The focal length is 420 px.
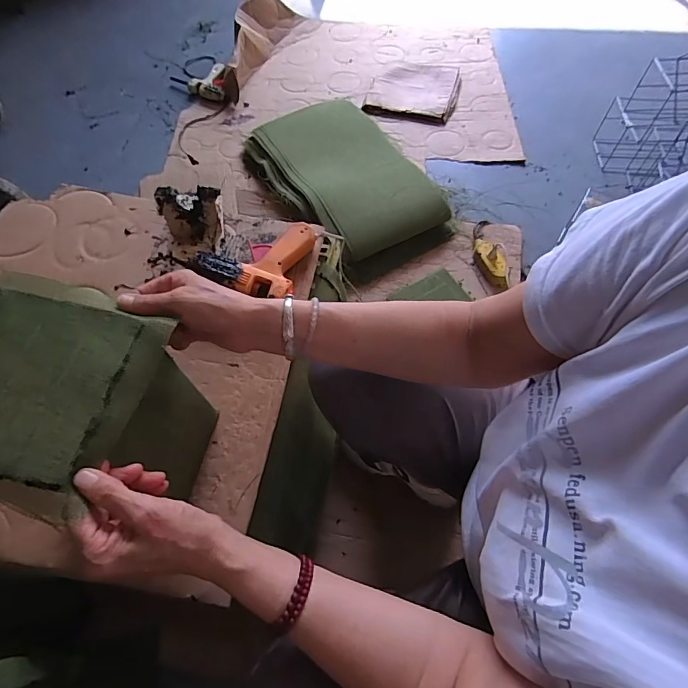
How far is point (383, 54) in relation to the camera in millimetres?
1506

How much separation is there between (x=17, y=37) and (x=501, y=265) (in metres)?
1.996

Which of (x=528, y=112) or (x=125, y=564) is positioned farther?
(x=528, y=112)

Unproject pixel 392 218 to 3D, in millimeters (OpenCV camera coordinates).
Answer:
(125, -319, 1073)

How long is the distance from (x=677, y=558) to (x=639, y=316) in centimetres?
12.9

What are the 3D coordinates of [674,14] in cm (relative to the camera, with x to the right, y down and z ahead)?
(121.9, -121.7, 155.4)

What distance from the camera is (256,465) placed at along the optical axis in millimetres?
543

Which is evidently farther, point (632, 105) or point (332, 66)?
point (332, 66)

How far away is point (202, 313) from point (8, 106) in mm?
1622

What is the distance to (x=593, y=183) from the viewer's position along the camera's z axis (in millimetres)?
1199

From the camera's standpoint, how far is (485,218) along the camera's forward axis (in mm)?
1145

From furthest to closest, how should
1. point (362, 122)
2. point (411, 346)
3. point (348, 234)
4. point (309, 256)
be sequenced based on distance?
point (362, 122), point (348, 234), point (309, 256), point (411, 346)

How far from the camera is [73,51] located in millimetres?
1586

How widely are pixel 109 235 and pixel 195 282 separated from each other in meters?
0.452

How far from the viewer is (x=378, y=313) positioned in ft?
1.301

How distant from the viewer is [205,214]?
0.655m

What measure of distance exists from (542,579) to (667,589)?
80mm

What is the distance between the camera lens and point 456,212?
1.164 m

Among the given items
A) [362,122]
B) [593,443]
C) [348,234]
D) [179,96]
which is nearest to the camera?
[593,443]

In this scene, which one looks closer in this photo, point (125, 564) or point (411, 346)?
point (125, 564)

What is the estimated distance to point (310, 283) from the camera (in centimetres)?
67.1

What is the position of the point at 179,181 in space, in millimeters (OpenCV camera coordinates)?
(-482, -475, 1230)

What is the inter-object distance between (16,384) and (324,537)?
62.7cm
